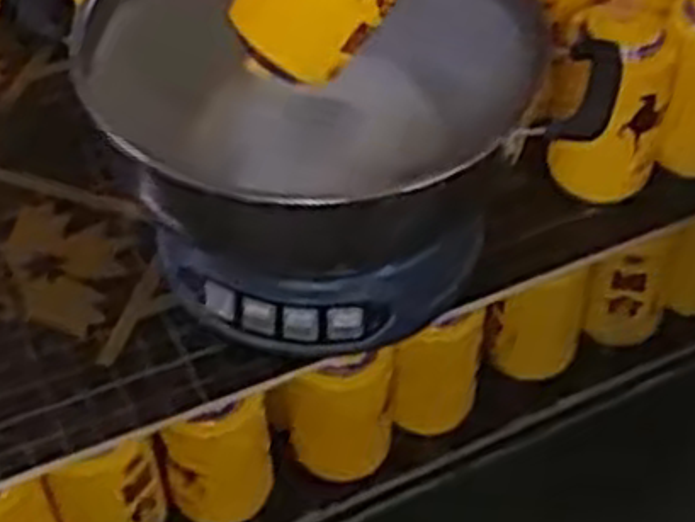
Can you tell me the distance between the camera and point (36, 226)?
1.069m

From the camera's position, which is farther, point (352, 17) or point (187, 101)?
point (187, 101)

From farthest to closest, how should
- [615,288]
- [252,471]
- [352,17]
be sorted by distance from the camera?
[615,288] > [252,471] > [352,17]

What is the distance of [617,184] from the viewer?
1.068 m

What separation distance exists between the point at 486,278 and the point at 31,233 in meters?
0.387

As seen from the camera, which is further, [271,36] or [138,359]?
[138,359]

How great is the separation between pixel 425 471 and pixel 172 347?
303mm

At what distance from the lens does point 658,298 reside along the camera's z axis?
118.7 cm

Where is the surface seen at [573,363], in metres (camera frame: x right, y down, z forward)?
(0.220, 0.099, 1.204)

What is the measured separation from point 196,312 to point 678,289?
0.488 metres

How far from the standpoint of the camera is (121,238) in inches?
41.39

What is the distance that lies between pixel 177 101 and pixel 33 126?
220mm

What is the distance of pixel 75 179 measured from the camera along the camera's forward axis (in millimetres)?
1106

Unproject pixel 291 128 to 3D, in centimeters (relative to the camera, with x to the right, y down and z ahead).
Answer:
(-4.2, -10.0, 94.1)

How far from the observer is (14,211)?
42.41 inches

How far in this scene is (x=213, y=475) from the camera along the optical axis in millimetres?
1037

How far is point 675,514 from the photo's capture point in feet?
3.956

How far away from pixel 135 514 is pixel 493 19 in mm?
504

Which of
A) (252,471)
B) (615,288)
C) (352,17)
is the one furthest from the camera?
(615,288)

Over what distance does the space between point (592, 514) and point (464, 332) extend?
263mm

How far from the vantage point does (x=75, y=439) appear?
0.918 m

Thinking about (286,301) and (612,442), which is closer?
(286,301)

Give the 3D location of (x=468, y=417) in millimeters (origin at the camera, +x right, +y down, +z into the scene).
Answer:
(113, 147, 1166)
